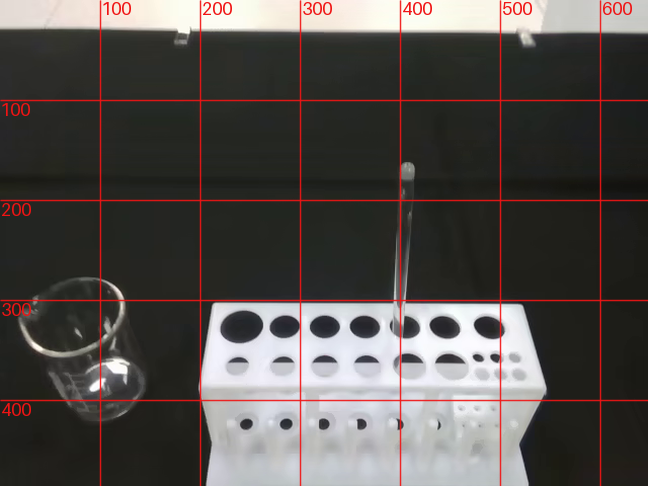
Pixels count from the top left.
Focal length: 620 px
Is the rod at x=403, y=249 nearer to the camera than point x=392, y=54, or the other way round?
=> The closer one is the rod at x=403, y=249.
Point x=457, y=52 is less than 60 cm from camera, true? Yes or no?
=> no
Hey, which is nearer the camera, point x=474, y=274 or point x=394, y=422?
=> Point x=394, y=422 is in front.
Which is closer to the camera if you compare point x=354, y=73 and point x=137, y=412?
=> Point x=137, y=412 is closer.
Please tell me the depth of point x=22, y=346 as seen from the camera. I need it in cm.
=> 52.5 cm from the camera.
